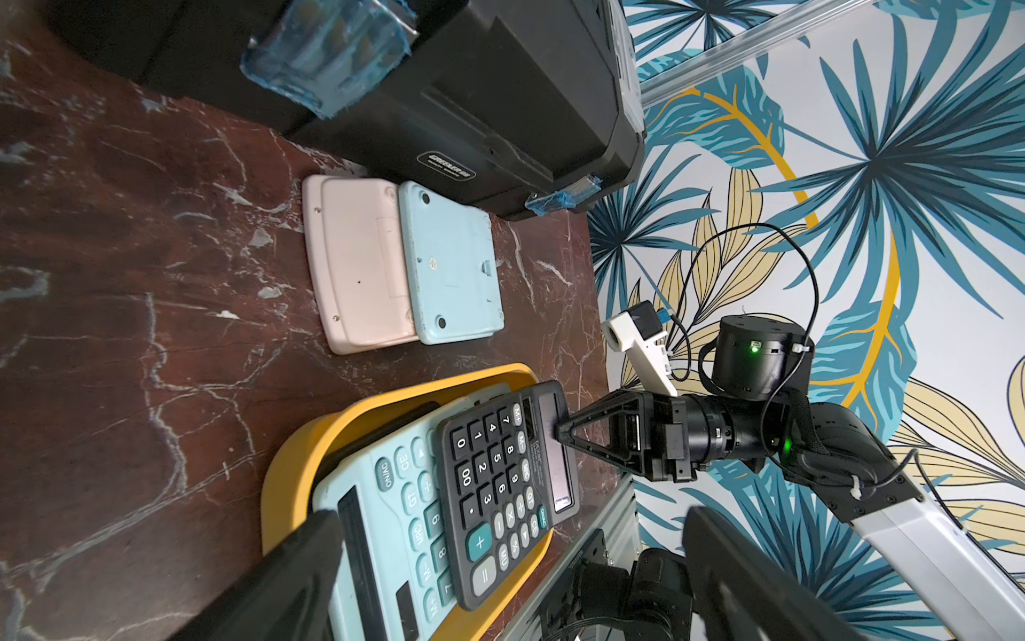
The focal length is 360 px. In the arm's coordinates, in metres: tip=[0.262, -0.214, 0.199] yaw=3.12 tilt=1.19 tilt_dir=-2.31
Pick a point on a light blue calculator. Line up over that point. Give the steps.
Light blue calculator: pixel (393, 595)
Where the gripper would land: (212, 482)
Gap right in the picture: about 0.074 m
Gap up in the picture: about -0.057 m
Picture right, in the arm's axes = (cos(yaw), sin(yaw)) = (cos(3.12), sin(3.12)) = (-1.000, 0.022)
Picture up, in the arm's axes = (-sin(yaw), cos(yaw)) = (-0.022, -1.000)
Move = gap right * picture right + gap up * picture up = 0.074 * (-1.000, 0.022) + (-0.057) * (-0.022, -1.000) = (-0.073, 0.059) m
New position = tip + move = (0.262, -0.214) + (-0.073, 0.059) = (0.189, -0.155) m
Distance to move = sqrt((-0.073)^2 + 0.059^2) = 0.094 m
Lined up already (within 0.02 m)? 0.094 >= 0.02, so no
